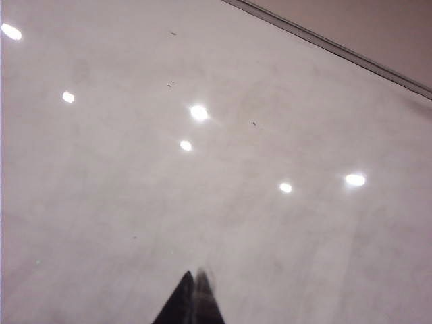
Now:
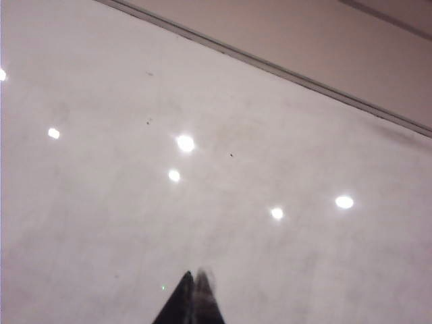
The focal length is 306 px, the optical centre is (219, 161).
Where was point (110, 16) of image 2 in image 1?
out of view
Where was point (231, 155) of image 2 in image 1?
[254, 124]
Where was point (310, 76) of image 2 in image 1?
[342, 43]
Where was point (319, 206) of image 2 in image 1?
[341, 181]
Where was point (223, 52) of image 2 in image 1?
[250, 13]
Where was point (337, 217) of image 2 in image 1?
[358, 194]
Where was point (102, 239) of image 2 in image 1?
[121, 202]
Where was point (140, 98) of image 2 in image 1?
[161, 60]
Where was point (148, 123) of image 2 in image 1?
[169, 86]
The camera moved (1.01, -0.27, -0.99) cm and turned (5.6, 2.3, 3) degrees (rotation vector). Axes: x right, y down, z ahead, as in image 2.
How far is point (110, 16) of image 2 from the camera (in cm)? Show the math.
Same point in image 1: out of view, so can't triangulate
Depth ≈ 42.8 cm
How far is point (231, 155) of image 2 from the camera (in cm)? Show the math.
Same point in image 1: (254, 124)
Lens distortion: small
Without the rotation = (254, 124) rotated by (-5.6, -2.3, -3) degrees = (240, 153)
Shift in x = 240 − 231 = 9 px, too small to triangulate
Depth ≈ 41.3 cm
